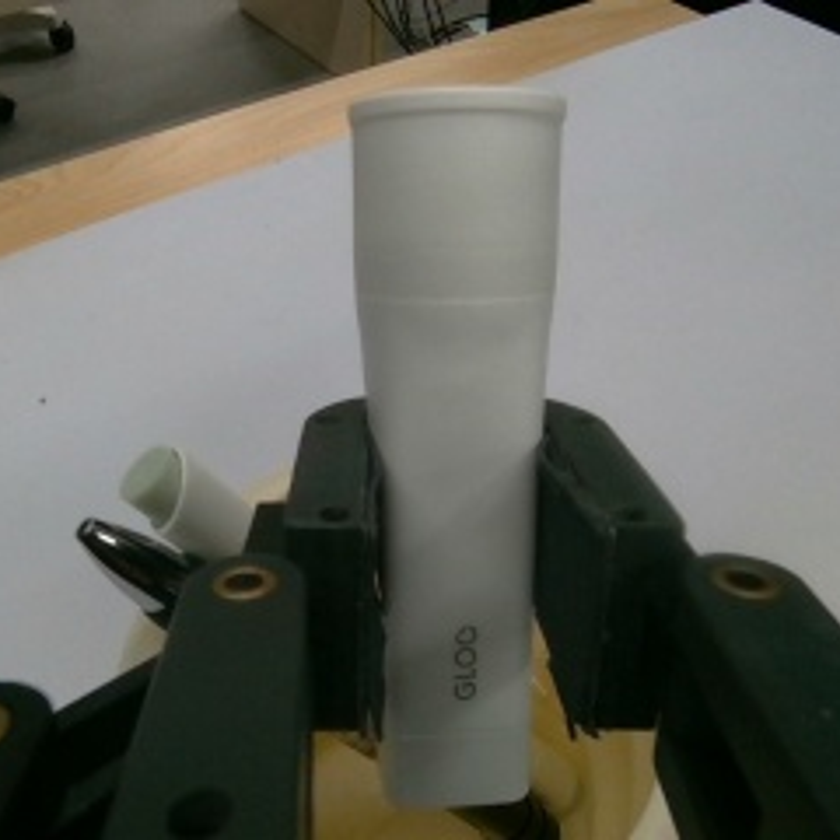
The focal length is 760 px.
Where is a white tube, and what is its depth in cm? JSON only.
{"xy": [201, 516], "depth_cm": 11.5}
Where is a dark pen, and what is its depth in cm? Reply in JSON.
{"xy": [148, 568], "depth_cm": 11.2}
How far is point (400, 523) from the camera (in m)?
0.093
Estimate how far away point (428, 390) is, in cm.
8.8
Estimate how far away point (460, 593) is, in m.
0.093
